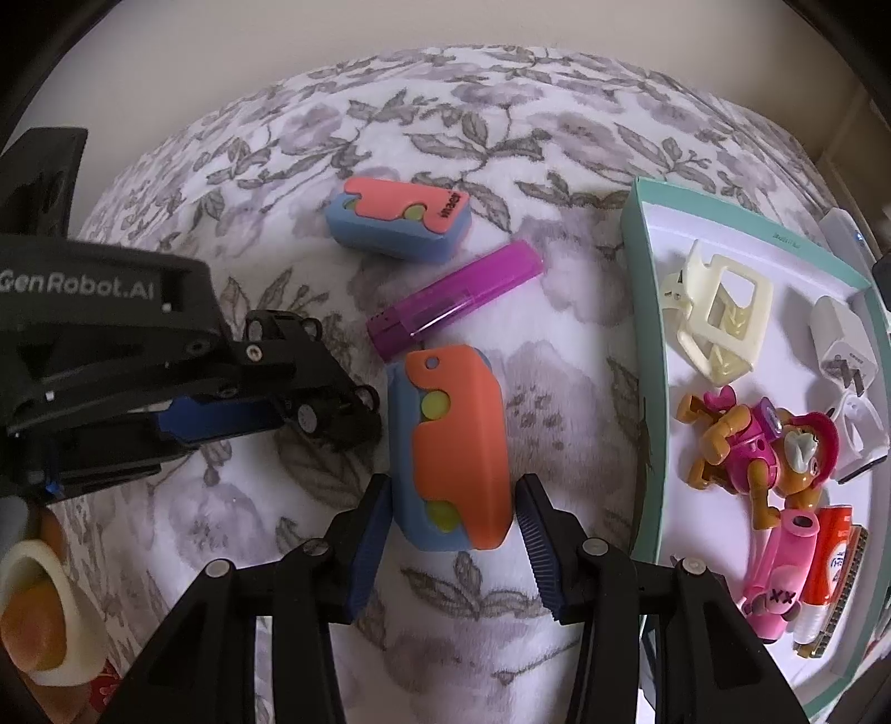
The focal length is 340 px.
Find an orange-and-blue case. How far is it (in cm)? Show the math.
Position in the image: (451, 446)
Edges: (439, 347), (456, 550)
Size in the image = sqrt((456 - 439)**2 + (550 - 347)**2) = 204 px
True size ~ 7.0 cm
Distance from the camera = focal length * true size / size in the image = 340 * 7.0 / 204 = 11.7 cm
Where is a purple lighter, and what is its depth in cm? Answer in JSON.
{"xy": [456, 295], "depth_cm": 13.6}
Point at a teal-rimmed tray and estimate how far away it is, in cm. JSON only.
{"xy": [640, 335], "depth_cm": 12.6}
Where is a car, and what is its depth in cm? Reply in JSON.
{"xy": [328, 417], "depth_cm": 11.3}
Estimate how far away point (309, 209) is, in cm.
17.8
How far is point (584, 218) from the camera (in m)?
0.152
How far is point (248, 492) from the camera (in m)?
0.137
